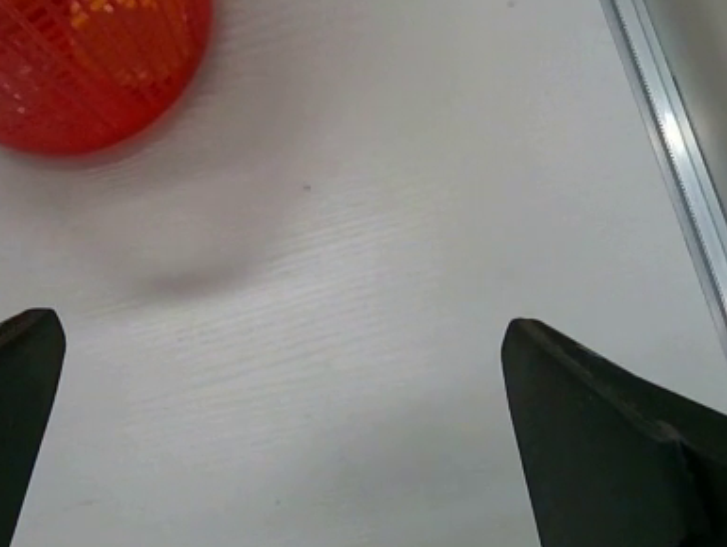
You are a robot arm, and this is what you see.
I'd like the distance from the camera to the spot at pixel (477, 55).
Around 17.1 in.

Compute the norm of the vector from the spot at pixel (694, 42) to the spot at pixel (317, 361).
roughly 11.1 in

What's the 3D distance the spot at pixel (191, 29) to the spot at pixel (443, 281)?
Close to 7.7 in.

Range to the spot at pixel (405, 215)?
16.4 in from the camera.

